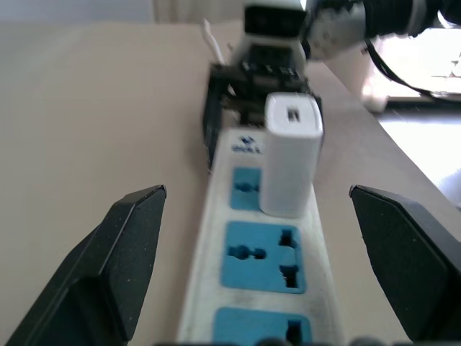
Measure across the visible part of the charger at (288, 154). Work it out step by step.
Real size ≈ 2.3 cm
Endpoints: (263, 153), (318, 157)
Apparent size = √((318 - 263)² + (157 - 153)²) = 55 px
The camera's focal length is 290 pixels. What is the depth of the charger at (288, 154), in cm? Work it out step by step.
Depth = focal length · real size / apparent size = 290 · 2.3 / 55 = 12.1 cm
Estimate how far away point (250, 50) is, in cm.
21.5
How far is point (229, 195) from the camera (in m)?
0.146
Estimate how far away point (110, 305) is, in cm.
6.2
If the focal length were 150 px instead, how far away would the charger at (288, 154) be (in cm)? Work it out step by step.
Depth = focal length · real size / apparent size = 150 · 2.3 / 55 = 6.3 cm
